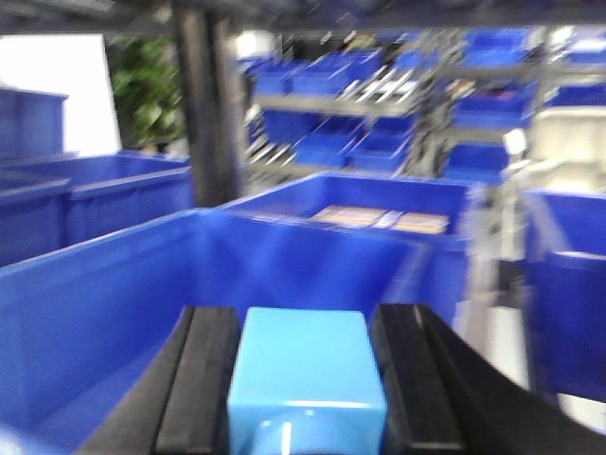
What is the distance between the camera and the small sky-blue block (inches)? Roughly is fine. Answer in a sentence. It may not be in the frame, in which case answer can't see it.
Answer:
Measured from the camera, the small sky-blue block is 4 inches away.
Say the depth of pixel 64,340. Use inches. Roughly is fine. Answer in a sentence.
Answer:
The camera sees pixel 64,340 at a depth of 18 inches.
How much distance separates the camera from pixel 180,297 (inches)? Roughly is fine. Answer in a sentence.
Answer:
The distance from the camera to pixel 180,297 is 25 inches.
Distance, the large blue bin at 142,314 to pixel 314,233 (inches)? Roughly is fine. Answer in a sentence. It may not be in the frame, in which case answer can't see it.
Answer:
Going straight from the large blue bin at 142,314 to pixel 314,233 covers 9 inches.
